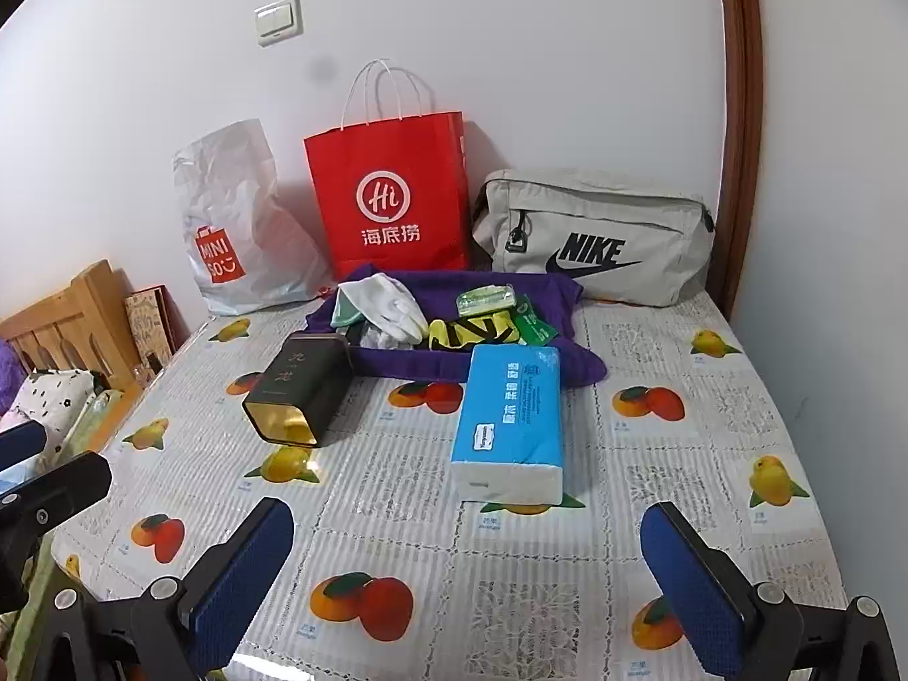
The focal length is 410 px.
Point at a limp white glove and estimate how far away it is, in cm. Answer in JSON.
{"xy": [379, 297], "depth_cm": 51.5}
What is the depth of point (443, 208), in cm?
57.3
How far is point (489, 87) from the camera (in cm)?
54.2
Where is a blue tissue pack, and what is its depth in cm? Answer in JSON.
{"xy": [509, 435], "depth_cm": 31.9}
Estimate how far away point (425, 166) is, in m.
0.53
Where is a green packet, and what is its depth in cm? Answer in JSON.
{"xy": [534, 330], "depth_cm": 49.1}
